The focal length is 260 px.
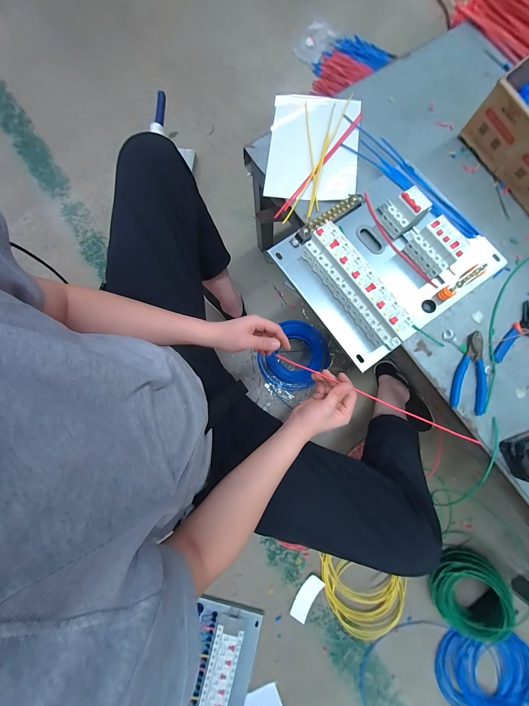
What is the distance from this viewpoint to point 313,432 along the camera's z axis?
46.9 centimetres

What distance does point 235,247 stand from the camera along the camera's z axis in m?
1.080

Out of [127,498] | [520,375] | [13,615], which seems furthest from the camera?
[520,375]

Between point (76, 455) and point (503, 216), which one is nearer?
point (76, 455)

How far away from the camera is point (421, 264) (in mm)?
555

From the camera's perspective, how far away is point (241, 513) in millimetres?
419

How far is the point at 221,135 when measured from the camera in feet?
3.820

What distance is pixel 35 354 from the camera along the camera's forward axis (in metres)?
0.250

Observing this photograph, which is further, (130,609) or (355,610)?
(355,610)

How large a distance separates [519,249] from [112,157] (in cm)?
146.5

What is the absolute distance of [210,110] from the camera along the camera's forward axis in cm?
115.6

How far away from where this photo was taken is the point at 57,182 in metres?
1.125

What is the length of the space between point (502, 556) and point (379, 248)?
1.115 metres

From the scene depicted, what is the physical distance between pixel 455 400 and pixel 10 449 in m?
0.662

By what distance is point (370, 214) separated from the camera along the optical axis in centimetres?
58.8

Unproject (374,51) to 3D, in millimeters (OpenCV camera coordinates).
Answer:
(510, -1399, 1218)

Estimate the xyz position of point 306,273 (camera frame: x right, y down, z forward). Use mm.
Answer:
(91, -173, 572)

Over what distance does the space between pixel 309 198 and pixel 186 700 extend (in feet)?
2.710

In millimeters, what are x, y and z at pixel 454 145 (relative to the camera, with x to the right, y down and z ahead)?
(472, -515, 651)

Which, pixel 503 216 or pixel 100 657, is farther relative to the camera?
pixel 503 216

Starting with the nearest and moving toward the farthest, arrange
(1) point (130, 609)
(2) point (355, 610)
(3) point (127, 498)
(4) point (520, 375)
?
(1) point (130, 609), (3) point (127, 498), (4) point (520, 375), (2) point (355, 610)

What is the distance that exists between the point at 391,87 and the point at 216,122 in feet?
2.669

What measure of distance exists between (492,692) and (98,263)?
6.623 ft
